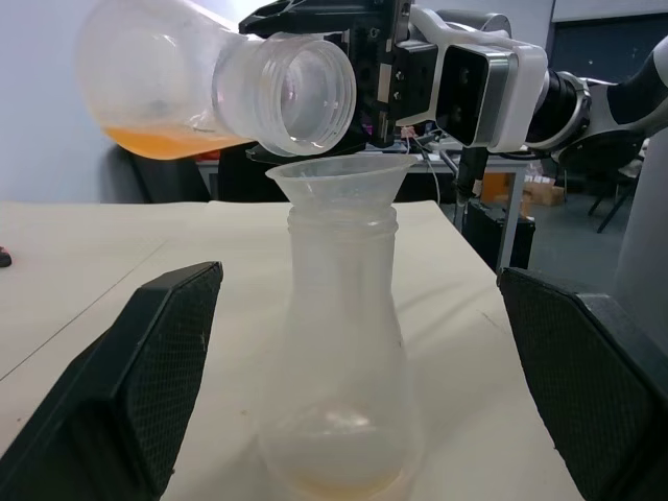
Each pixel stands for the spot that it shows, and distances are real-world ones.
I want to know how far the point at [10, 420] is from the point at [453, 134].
27.4 centimeters

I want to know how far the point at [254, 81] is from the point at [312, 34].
3.9 centimeters

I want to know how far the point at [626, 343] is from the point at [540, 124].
27.6 centimeters

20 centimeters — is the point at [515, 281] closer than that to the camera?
Yes

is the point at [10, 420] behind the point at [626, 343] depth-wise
Yes

